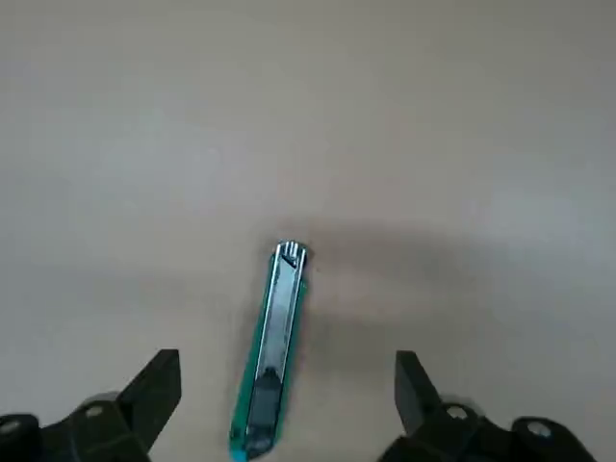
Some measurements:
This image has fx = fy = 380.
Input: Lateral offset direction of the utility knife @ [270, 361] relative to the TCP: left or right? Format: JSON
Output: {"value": "left"}
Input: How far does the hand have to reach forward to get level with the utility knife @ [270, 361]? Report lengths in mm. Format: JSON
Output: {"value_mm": 115}
